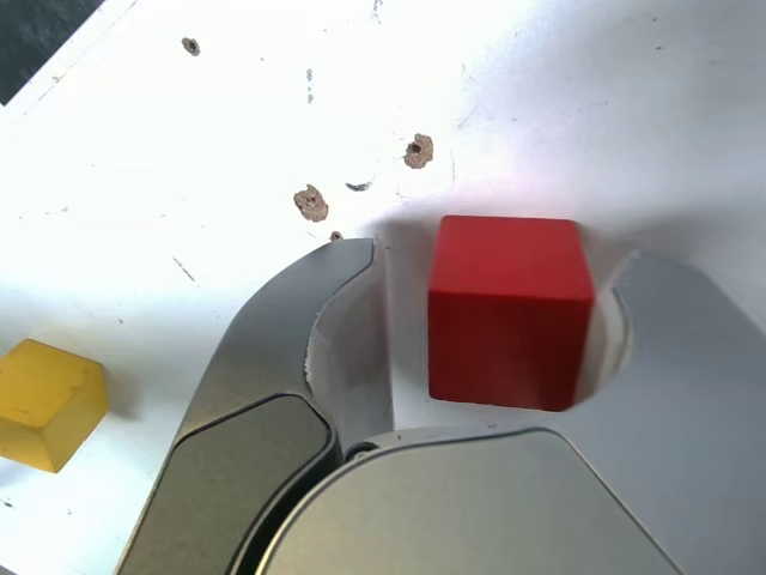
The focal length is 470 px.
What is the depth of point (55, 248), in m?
0.188
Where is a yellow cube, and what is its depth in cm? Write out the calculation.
Location: (48, 403)
Endpoints: (54, 347), (54, 472)
Size in pixels = 472 - 347 = 125 px
Actual size ≈ 5.8 cm
Distance = focal length * actual size / size in pixels = 470 * 5.8 / 125 = 21.8 cm
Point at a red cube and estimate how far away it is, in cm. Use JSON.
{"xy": [509, 306], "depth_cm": 10.6}
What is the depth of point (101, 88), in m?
0.143
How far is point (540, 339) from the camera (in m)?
0.109
